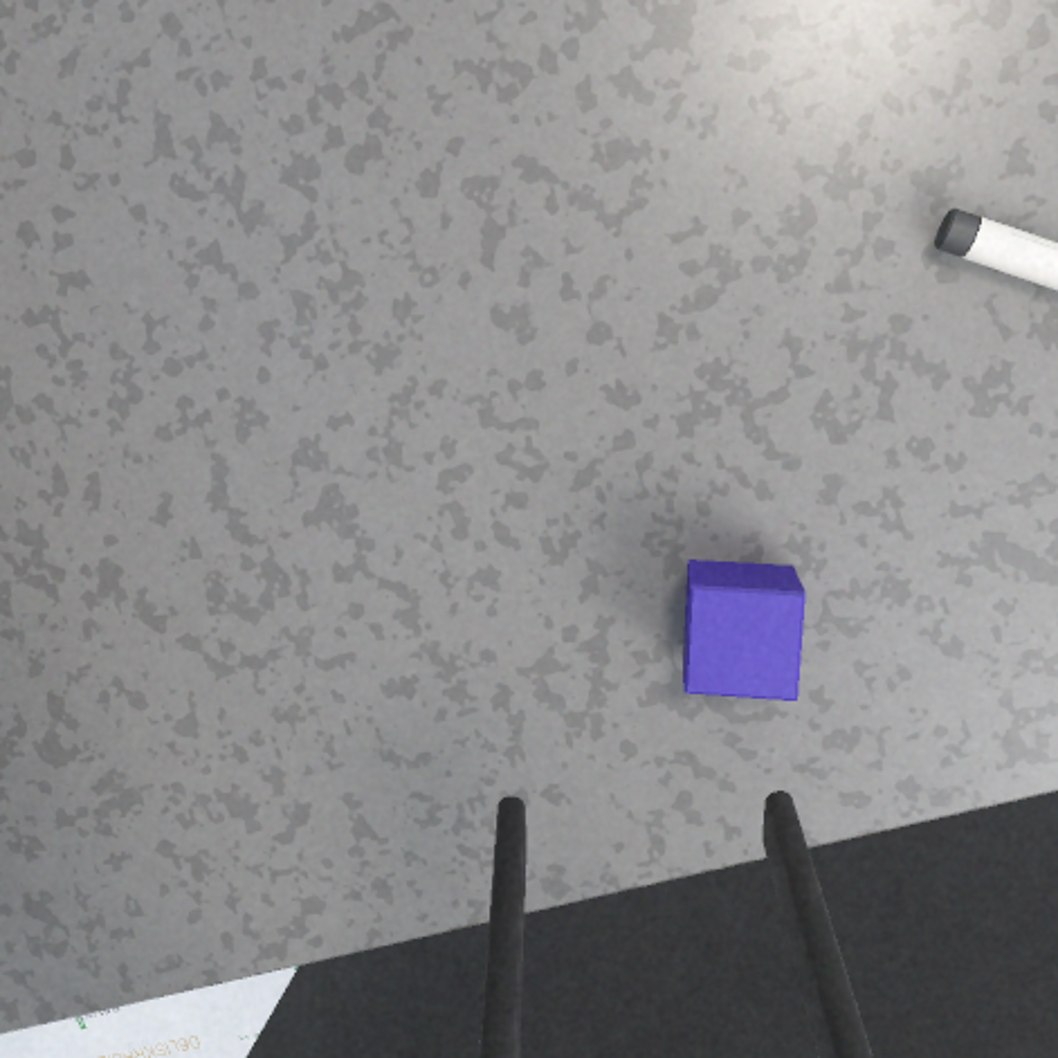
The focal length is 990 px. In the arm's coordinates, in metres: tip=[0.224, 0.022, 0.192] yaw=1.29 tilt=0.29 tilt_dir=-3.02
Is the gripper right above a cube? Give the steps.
Cube: at (742, 630)
Where the gripper would land: (664, 491)
Error right in the picture ≈ 0.030 m
Error up in the picture ≈ -0.045 m
Picture right, in the arm's axes = (cos(yaw), sin(yaw)) = (cos(1.29), sin(1.29)) = (0.277, 0.961)
Picture up, in the arm's axes = (-sin(yaw), cos(yaw)) = (-0.961, 0.277)
Move = error right · picture right + error up · picture up = 0.030 · (0.277, 0.961) + (-0.045) · (-0.961, 0.277) = (0.052, 0.016) m
New position = tip + move = (0.224, 0.022) + (0.052, 0.016) = (0.276, 0.038) m
Distance to move = √(0.052² + 0.016²) = 0.054 m
Lined up (within 0.02 m)? 0.054 ≥ 0.02, so no
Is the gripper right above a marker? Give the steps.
Marker: at (1054, 266)
Where the gripper would land: (664, 491)
Error right in the picture ≈ 0.140 m
Error up in the picture ≈ 0.084 m
Picture right, in the arm's axes = (cos(yaw), sin(yaw)) = (cos(1.29), sin(1.29)) = (0.277, 0.961)
Picture up, in the arm's axes = (-sin(yaw), cos(yaw)) = (-0.961, 0.277)
Move = error right · picture right + error up · picture up = 0.140 · (0.277, 0.961) + 0.084 · (-0.961, 0.277) = (-0.042, 0.158) m
New position = tip + move = (0.224, 0.022) + (-0.042, 0.158) = (0.182, 0.180) m
Distance to move = √((-0.042)² + 0.158²) = 0.163 m
Lined up (within 0.02 m)? 0.163 ≥ 0.02, so no
